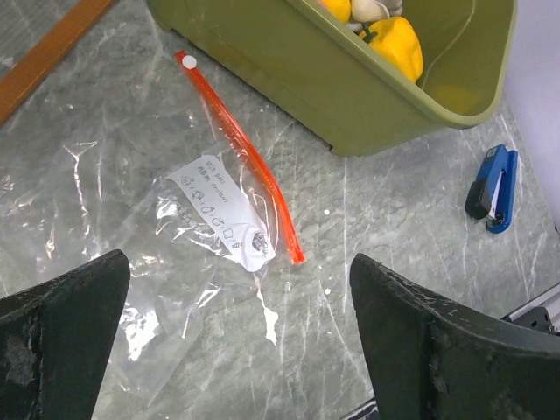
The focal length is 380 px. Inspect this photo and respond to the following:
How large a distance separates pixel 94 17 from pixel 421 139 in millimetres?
461

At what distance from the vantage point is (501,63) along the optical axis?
15.97 inches

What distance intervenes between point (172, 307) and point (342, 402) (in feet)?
0.728

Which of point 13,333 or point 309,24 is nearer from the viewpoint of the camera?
point 13,333

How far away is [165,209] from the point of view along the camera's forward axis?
0.371 metres

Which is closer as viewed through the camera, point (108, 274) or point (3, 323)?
point (3, 323)

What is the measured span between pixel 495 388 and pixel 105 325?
10.9 cm

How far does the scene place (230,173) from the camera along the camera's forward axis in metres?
0.415

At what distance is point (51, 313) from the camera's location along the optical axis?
0.286 feet

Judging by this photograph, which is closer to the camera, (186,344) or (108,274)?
(108,274)

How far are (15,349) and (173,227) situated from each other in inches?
11.91

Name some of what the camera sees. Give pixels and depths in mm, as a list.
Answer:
- blue stapler (493, 189): 598 mm

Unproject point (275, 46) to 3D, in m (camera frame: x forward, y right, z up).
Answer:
(0.352, -0.005, 0.152)

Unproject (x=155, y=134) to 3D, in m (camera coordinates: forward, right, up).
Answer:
(0.382, -0.129, 0.078)

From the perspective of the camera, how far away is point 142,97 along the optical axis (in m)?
0.383

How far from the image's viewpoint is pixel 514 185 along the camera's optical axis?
67.6 cm

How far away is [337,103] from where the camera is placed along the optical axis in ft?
1.270

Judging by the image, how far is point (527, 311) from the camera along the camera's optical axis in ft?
2.021
